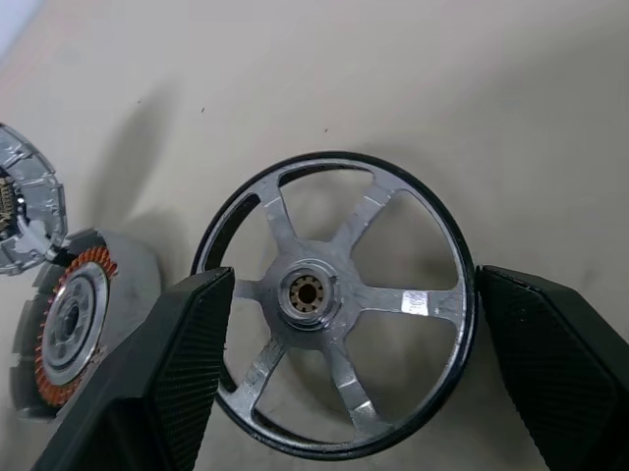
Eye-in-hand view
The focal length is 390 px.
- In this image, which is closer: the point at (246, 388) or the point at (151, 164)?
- The point at (246, 388).
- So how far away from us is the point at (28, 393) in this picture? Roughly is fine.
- 18 cm.
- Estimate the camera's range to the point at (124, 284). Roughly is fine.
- 16 cm.
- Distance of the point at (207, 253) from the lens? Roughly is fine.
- 11 cm.
